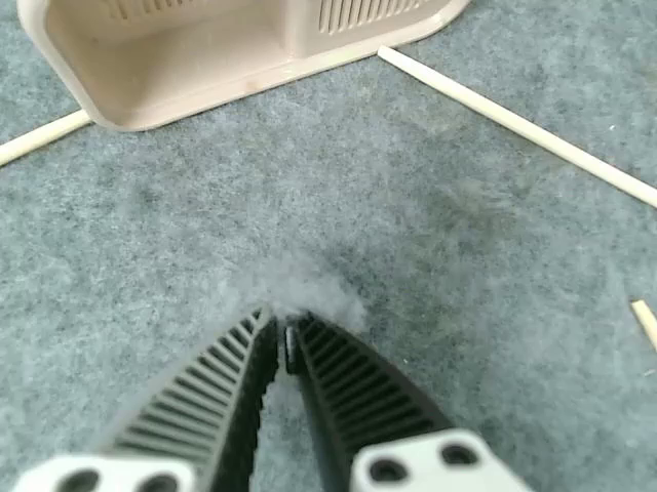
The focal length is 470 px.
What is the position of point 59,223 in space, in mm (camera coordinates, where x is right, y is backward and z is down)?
(-84, -152, -6)

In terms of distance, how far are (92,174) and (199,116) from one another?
4.1 cm

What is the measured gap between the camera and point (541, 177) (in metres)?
0.170

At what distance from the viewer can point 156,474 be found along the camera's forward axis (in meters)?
0.071

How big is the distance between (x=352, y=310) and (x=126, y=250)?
77mm

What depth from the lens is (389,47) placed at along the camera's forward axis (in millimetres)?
172

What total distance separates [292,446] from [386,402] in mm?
68

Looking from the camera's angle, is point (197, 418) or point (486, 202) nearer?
point (197, 418)

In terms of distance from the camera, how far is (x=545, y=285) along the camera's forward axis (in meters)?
0.164

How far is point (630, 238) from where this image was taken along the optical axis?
0.169 metres

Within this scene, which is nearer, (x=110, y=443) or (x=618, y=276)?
(x=110, y=443)

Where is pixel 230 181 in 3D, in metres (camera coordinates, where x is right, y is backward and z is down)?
(-0.030, -0.161, -0.021)

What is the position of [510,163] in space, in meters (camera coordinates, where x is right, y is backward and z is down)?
(0.069, -0.169, -0.029)

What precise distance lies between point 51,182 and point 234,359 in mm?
96

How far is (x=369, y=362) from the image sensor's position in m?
0.103

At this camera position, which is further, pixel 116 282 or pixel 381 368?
pixel 116 282

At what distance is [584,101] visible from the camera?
180 millimetres

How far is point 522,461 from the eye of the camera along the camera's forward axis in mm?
155

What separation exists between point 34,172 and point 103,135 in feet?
0.081

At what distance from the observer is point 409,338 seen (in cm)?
15.8

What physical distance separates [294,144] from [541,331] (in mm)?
108
